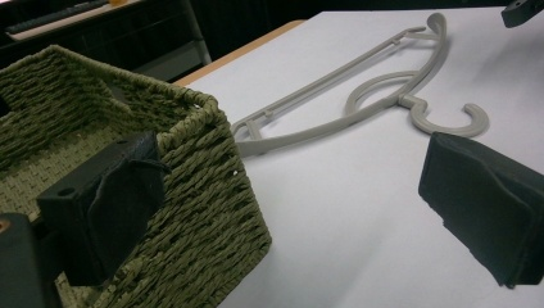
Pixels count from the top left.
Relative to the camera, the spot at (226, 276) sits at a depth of 0.177 m.
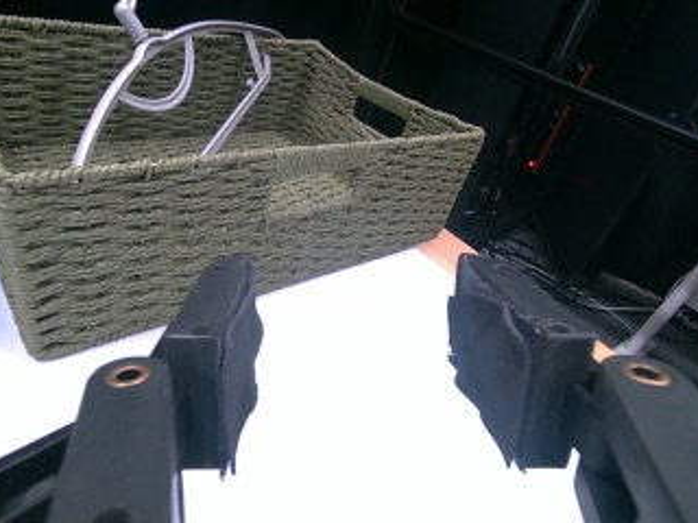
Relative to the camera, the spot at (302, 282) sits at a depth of 0.389 m.
